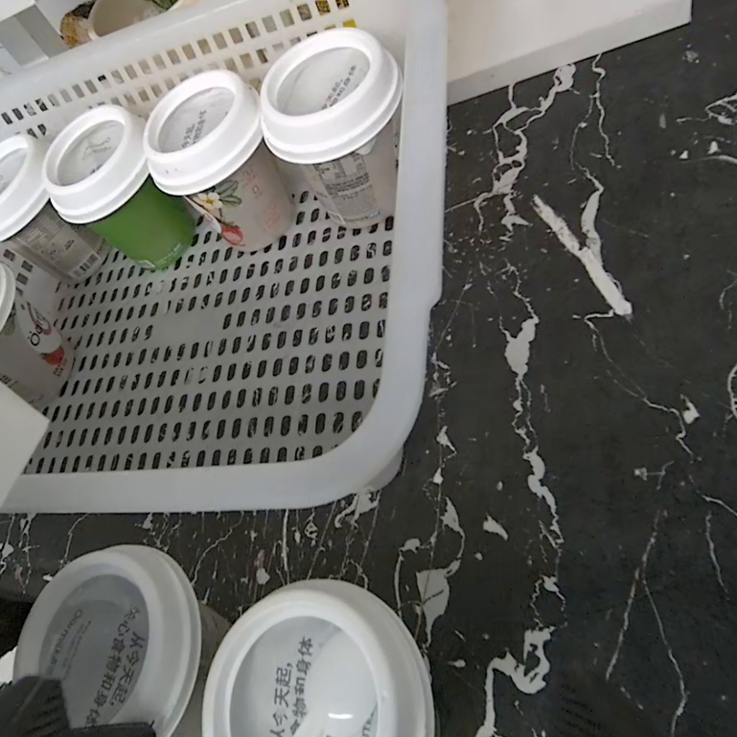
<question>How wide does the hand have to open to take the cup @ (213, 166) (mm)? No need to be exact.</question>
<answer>My estimate is 61mm.</answer>
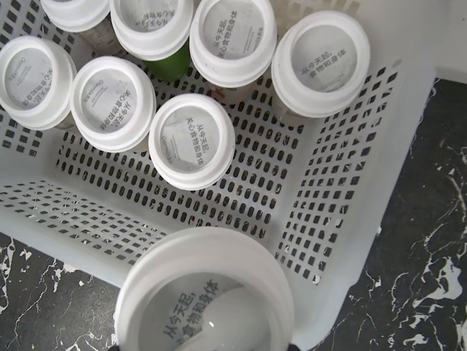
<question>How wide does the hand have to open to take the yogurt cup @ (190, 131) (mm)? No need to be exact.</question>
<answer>My estimate is 69mm.</answer>
